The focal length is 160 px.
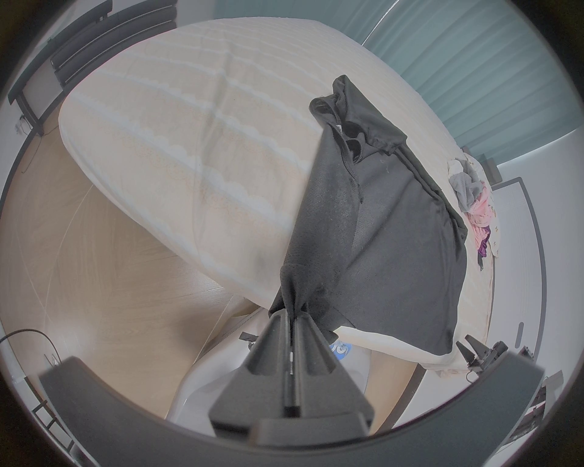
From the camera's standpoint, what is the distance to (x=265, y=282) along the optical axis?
0.477 ft

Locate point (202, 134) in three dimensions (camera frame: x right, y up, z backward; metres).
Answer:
(-0.102, 0.113, -0.147)

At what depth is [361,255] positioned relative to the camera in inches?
7.18

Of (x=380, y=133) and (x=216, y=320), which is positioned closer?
(x=380, y=133)

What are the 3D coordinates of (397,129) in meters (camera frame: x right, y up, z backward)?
(0.190, 0.187, -0.219)

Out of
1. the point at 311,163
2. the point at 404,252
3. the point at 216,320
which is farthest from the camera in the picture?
the point at 216,320

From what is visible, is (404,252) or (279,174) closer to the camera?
(279,174)

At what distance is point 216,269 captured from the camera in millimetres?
144

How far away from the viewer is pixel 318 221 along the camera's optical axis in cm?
15.3

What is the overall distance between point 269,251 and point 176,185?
0.116 meters

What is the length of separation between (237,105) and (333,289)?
261 millimetres

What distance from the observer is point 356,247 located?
18.1cm

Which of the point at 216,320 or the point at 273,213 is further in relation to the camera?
the point at 216,320

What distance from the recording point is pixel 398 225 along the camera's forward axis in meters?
0.219

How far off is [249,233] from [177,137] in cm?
14.1

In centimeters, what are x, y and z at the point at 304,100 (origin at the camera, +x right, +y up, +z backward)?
(2.0, 21.8, -21.0)

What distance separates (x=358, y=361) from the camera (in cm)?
35.0

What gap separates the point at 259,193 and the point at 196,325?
538mm

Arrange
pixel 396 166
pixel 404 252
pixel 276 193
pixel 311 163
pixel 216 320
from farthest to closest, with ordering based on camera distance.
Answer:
pixel 216 320 > pixel 396 166 > pixel 404 252 > pixel 311 163 > pixel 276 193

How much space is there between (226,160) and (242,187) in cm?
3.7

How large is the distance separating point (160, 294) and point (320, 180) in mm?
603

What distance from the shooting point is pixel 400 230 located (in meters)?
0.218

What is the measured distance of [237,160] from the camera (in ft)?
0.513
